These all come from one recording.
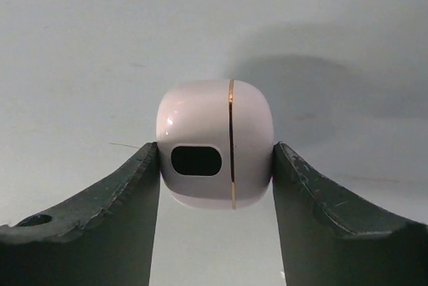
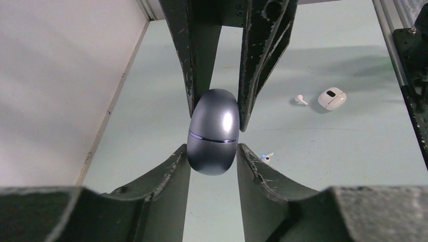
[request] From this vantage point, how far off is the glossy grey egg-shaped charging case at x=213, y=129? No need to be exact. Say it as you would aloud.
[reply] Five inches.
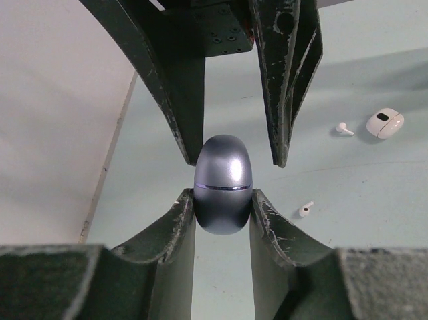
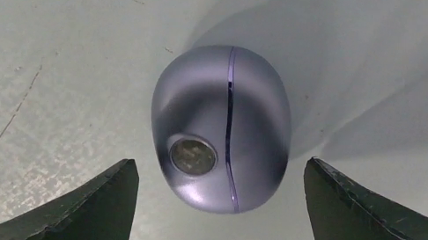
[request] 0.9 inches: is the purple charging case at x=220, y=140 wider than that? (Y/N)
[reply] Y.
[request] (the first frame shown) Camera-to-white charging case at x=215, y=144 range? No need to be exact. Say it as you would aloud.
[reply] Five inches.
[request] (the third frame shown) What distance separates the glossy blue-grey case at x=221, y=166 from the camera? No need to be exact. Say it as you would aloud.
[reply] Five inches.
